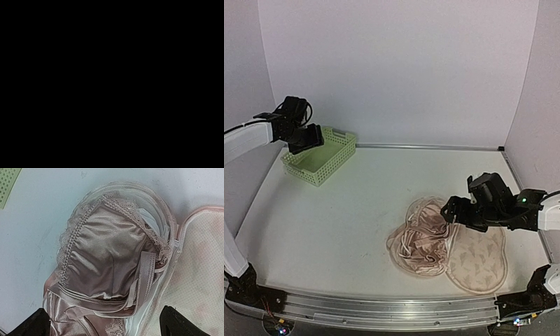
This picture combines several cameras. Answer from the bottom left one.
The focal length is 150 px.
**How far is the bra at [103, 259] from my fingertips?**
roughly 4.4 inches

